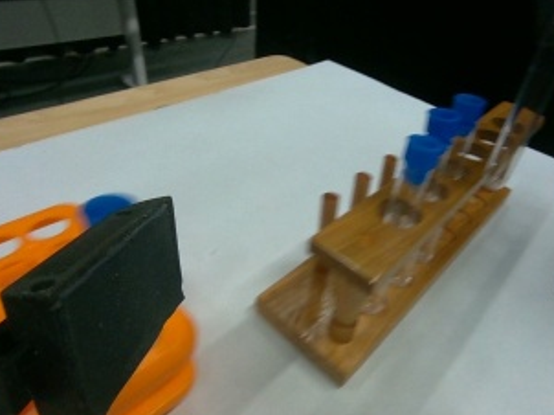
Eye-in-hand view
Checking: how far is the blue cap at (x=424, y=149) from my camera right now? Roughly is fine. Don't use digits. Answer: seventeen centimetres
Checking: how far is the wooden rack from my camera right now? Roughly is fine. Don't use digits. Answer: seventeen centimetres
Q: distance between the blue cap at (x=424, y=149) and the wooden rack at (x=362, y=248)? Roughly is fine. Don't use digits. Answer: five centimetres
